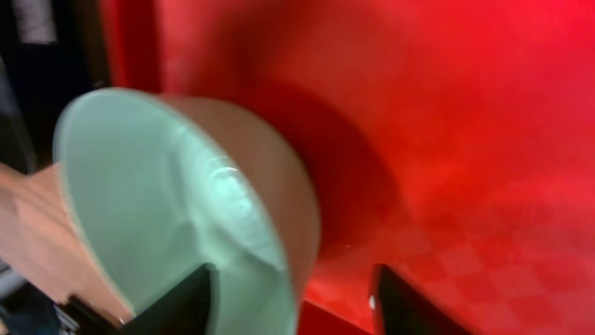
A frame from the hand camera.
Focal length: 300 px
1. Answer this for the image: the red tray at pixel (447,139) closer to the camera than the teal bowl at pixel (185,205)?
Yes.
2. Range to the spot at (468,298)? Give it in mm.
111mm.
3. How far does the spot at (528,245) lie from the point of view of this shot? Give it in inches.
4in.
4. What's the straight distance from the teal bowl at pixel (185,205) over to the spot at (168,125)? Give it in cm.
5cm.
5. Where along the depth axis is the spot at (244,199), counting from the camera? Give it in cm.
15cm.
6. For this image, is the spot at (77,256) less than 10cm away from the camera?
No.
